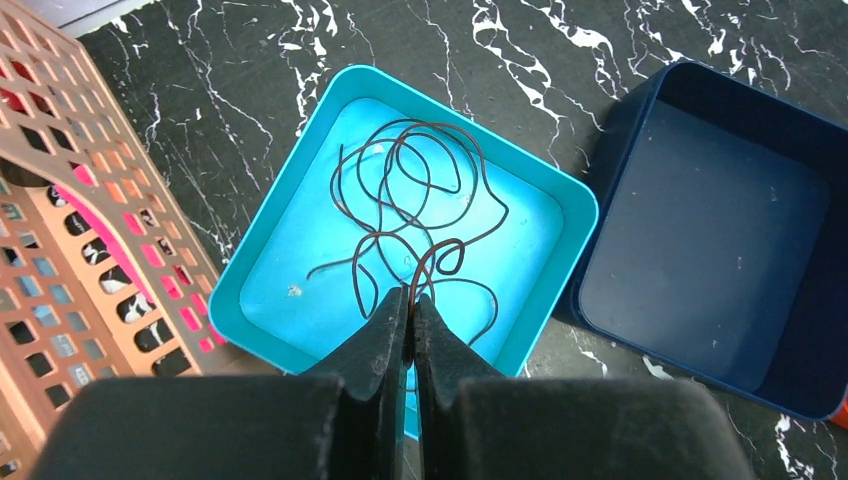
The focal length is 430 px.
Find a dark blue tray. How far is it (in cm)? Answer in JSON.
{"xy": [711, 275], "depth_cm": 32.2}
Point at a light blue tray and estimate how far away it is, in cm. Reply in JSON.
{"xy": [287, 315], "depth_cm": 30.4}
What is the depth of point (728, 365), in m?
0.32
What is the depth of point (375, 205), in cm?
31.1
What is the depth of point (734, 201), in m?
0.33
